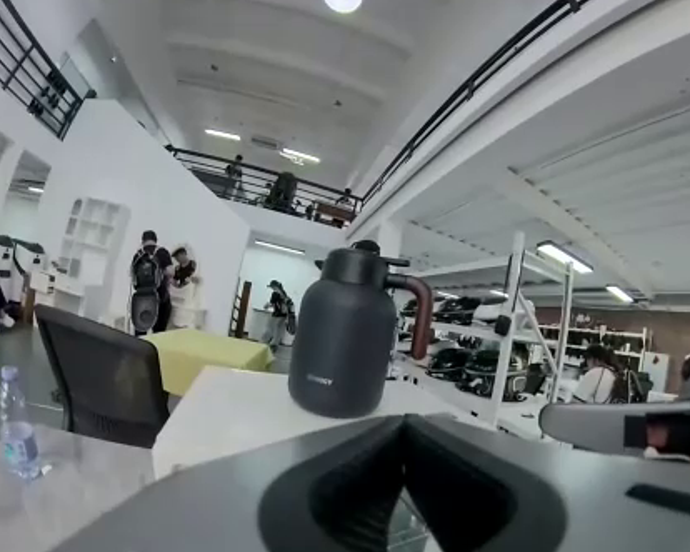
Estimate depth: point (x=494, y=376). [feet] Its depth is about 4.1 ft.
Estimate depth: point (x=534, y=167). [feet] Its depth is about 5.9 ft.
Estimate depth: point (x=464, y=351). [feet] Its depth is about 5.6 ft.
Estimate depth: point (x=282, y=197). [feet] Its depth is about 17.8 ft.
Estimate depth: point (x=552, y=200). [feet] Its depth is about 6.9 ft.
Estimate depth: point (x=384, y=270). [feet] Its depth is about 1.1 ft.
